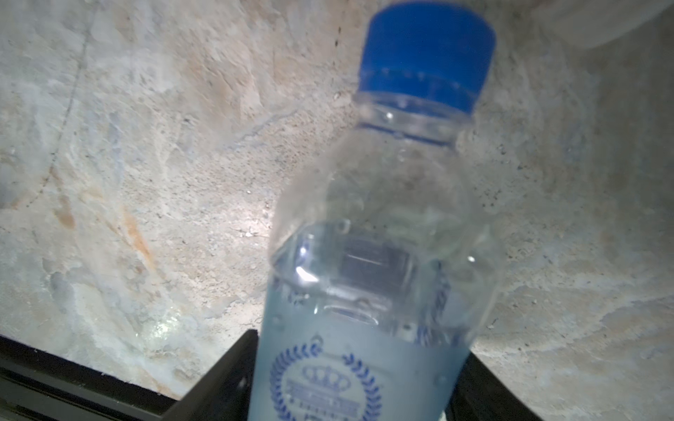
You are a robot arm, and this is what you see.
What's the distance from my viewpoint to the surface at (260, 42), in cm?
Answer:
9.4 cm
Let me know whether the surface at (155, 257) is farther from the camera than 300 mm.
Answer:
no
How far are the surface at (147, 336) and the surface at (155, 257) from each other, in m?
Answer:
0.051 m
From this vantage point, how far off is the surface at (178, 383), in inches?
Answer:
5.7 in
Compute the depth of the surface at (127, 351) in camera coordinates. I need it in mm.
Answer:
144 mm
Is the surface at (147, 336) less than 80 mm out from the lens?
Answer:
no
